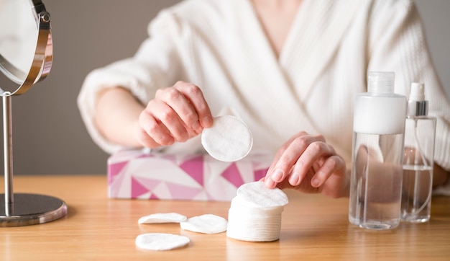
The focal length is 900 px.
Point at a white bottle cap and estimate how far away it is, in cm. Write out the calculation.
Location: (381, 82)
Endpoints: (367, 84), (393, 81)
Size in pixels = √((393 - 367)² + (84 - 81)²) = 26 px
Physical size ≈ 2.9 cm
Distance = focal length × physical size / size in pixels = 900 × 2.9 / 26 = 100.4 cm
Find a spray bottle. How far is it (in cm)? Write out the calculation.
Location: (418, 158)
Endpoints: (415, 221), (420, 84)
Size in pixels = √((420 - 415)² + (221 - 84)²) = 137 px
Physical size ≈ 16.4 cm
Distance = focal length × physical size / size in pixels = 900 × 16.4 / 137 = 107.7 cm
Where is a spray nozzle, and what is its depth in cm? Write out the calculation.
Location: (418, 101)
Endpoints: (416, 82), (418, 115)
Size in pixels = √((418 - 416)² + (115 - 82)²) = 33 px
Physical size ≈ 3.9 cm
Distance = focal length × physical size / size in pixels = 900 × 3.9 / 33 = 106.4 cm
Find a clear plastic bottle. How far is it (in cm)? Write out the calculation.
Location: (377, 154)
Endpoints: (373, 228), (382, 72)
Size in pixels = √((382 - 373)² + (228 - 72)²) = 156 px
Physical size ≈ 17.6 cm
Distance = focal length × physical size / size in pixels = 900 × 17.6 / 156 = 101.5 cm
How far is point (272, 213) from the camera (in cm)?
96.1
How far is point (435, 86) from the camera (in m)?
1.279
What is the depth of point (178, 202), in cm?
114.9
